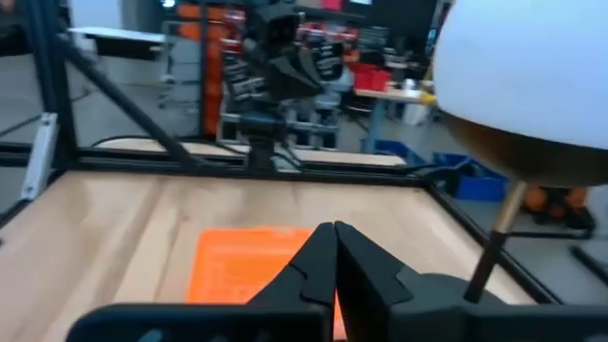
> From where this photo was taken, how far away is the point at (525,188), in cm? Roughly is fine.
about 30 cm
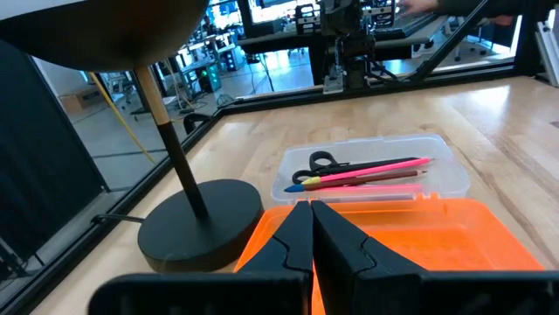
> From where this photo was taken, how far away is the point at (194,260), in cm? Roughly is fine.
about 29 cm
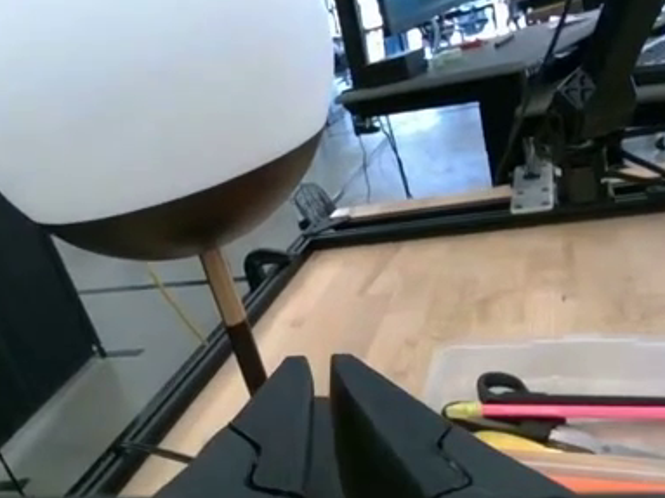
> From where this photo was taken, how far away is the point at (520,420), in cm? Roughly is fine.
about 41 cm
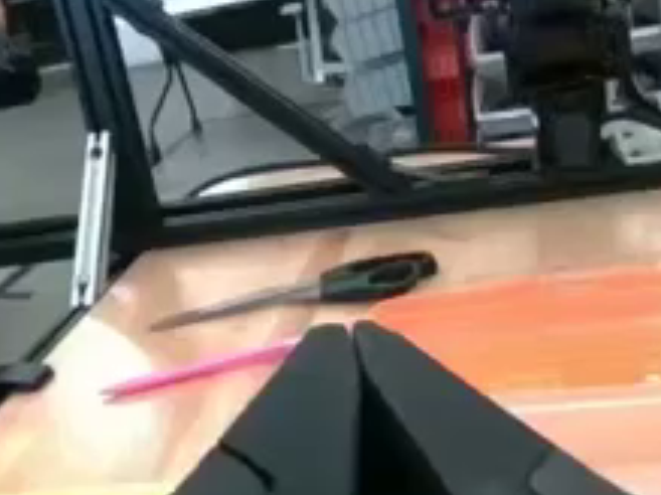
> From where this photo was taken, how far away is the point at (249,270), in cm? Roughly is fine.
about 71 cm
